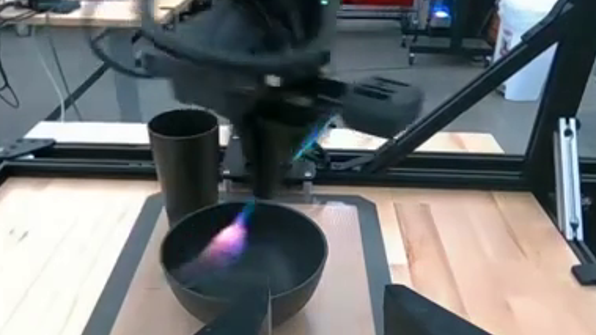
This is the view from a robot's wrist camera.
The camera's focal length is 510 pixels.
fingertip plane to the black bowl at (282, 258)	37.3 centimeters
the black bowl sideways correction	left by 1.4 centimeters
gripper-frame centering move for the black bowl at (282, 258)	left by 1.4 centimeters / down by 15.3 centimeters
